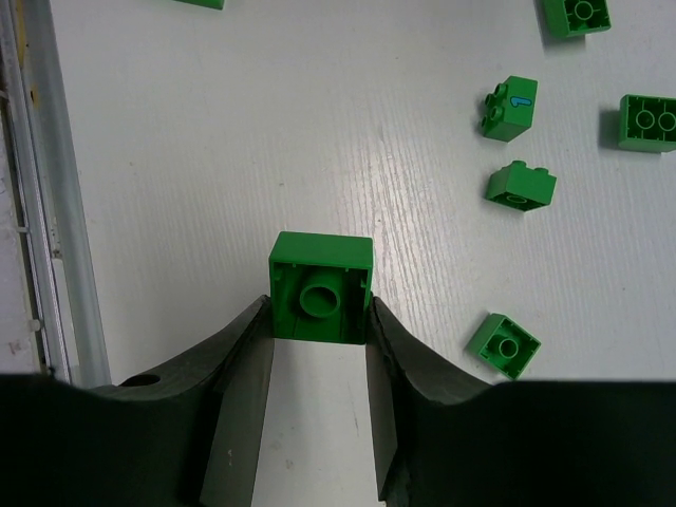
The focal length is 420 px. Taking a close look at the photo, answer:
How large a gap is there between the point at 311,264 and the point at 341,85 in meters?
0.21

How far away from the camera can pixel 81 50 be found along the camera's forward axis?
281mm

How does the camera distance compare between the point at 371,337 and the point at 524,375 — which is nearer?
the point at 371,337

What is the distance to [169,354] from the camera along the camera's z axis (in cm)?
27.7

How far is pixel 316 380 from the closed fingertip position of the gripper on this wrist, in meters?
0.15

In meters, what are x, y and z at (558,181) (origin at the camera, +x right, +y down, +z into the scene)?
(0.160, -0.057, 0.300)

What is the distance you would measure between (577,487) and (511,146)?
0.31 meters

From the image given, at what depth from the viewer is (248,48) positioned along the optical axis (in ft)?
0.95

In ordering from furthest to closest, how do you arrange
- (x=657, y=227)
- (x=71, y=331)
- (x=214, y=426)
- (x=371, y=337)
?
(x=657, y=227), (x=71, y=331), (x=371, y=337), (x=214, y=426)

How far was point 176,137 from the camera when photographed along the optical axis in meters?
0.28

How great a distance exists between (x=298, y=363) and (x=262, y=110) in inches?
6.97

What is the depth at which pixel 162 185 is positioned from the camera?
0.922 feet

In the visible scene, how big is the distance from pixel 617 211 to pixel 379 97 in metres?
0.19

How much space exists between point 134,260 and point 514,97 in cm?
27.4

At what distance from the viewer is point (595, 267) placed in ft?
0.98

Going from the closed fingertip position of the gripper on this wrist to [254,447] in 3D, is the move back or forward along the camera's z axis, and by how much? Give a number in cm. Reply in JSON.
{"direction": "back", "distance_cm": 3.8}

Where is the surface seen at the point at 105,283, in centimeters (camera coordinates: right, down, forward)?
(-15.7, 1.6, 27.7)

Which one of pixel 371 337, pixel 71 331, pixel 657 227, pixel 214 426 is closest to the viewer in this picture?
pixel 214 426

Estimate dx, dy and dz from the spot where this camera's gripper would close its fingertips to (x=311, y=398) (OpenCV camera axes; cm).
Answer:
(-1.2, 7.8, 13.3)

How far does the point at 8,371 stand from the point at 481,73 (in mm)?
380

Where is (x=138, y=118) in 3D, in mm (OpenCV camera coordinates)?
(-137, -97, 282)

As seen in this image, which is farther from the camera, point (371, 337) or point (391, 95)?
point (391, 95)

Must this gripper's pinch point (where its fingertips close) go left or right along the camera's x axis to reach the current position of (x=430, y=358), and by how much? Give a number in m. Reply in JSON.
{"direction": "right", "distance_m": 0.027}

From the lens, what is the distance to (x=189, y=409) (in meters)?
0.06

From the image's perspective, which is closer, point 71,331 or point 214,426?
point 214,426

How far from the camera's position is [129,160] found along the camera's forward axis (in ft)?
0.92

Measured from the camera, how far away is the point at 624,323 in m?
0.30
